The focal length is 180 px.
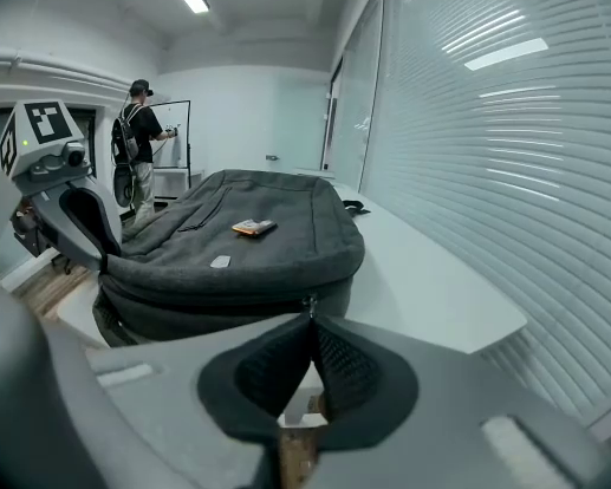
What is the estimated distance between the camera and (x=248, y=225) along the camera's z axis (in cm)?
25.6

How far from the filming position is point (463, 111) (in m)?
0.263

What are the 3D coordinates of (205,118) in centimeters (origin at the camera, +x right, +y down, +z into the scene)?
(-171.2, -205.5, 235.6)

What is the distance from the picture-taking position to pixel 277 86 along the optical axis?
7.248ft

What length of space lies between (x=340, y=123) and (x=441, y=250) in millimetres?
1626

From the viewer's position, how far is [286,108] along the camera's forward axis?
236.1 centimetres

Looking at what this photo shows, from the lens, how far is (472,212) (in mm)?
286

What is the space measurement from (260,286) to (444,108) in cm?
59.4

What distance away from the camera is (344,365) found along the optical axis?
0.070 m

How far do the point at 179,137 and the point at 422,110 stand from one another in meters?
2.719

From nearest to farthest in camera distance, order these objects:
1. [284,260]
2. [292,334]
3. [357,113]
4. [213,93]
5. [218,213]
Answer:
[292,334] < [284,260] < [218,213] < [357,113] < [213,93]

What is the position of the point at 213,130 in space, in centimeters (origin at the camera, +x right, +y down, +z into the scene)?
(-156.1, -185.8, 245.5)

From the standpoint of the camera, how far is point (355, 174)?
1.012 meters

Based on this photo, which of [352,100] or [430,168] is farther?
[352,100]

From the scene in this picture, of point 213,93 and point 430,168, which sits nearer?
point 430,168

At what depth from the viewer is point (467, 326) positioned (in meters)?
0.159

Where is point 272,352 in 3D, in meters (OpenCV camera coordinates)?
(-0.014, 0.047, 0.072)

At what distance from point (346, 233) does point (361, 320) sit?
11.0 centimetres

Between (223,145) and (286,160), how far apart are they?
1.092 m

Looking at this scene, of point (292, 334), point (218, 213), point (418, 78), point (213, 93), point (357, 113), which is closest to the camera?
point (292, 334)

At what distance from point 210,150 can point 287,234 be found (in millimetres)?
3222

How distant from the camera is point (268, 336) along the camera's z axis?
78 mm

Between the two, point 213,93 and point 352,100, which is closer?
point 352,100
